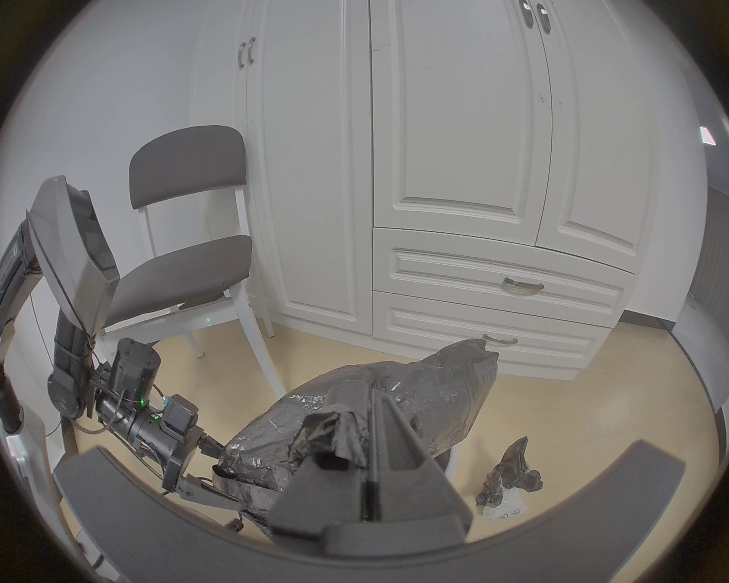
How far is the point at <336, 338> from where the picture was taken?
740 millimeters

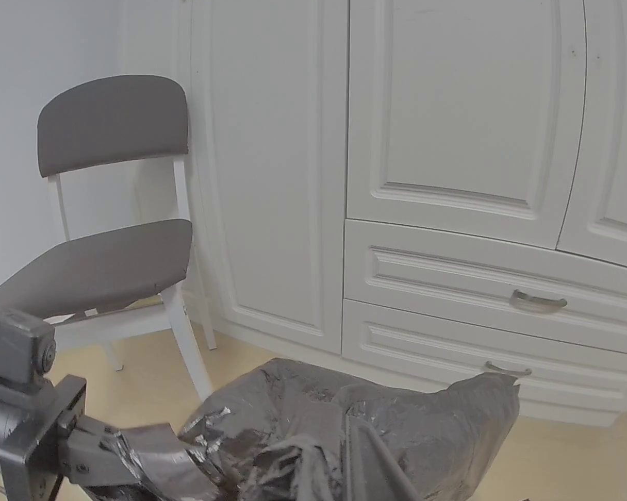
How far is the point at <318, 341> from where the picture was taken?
678 millimeters

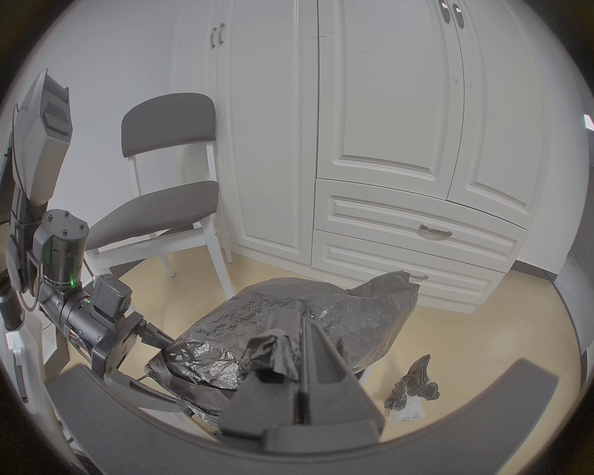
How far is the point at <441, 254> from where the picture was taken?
418 millimeters

